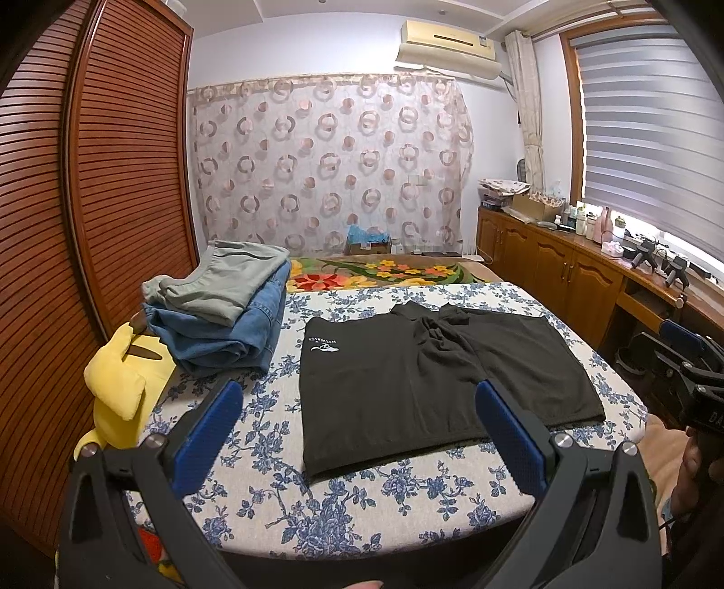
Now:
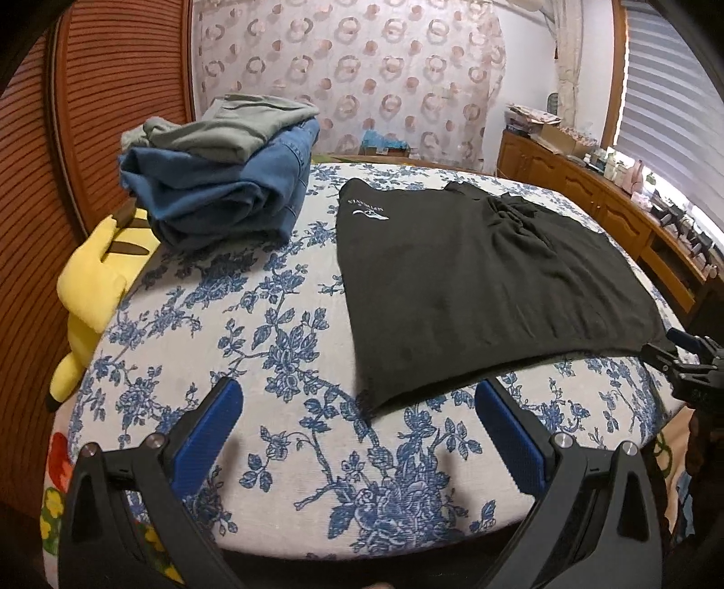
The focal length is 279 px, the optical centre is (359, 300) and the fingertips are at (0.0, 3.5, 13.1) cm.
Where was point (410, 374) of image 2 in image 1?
[330, 460]
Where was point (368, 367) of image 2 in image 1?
[306, 457]
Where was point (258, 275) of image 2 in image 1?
[247, 397]
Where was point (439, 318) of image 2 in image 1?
[357, 425]
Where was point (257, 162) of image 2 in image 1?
[240, 325]
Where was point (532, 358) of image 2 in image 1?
[427, 448]
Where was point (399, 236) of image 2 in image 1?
[344, 364]
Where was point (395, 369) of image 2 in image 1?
[321, 458]
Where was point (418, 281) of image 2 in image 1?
[349, 401]
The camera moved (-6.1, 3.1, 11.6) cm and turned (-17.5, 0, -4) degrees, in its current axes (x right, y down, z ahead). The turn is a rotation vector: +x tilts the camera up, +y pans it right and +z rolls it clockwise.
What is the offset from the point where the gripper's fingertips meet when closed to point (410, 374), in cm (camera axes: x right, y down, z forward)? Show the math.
Match in image 1: (330, 460)
Lens distortion: too large to triangulate
Depth ~ 14.3 cm
Right of the camera = (x - centre x) * depth / focal length = (410 - 359) * 14.3 / 279 = 2.6 cm
Down from the camera = (y - centre y) * depth / focal length = (374 - 300) * 14.3 / 279 = 3.8 cm
From the fingertips = (right, down, depth) - fingertips = (2.6, 3.8, 14.3) - (0.0, 3.5, 13.1) = (2.6, 0.3, 1.2) cm
Between the fingers? maybe
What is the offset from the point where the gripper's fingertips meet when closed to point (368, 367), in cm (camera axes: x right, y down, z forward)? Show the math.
Match in image 1: (306, 457)
Lens distortion: too large to triangulate
Depth ~ 14.9 cm
Right of the camera = (x - centre x) * depth / focal length = (368 - 359) * 14.9 / 279 = 0.5 cm
Down from the camera = (y - centre y) * depth / focal length = (367 - 300) * 14.9 / 279 = 3.6 cm
From the fingertips = (right, down, depth) - fingertips = (0.5, 3.6, 14.9) - (0.0, 3.5, 13.1) = (0.5, 0.1, 1.8) cm
Between the fingers? no
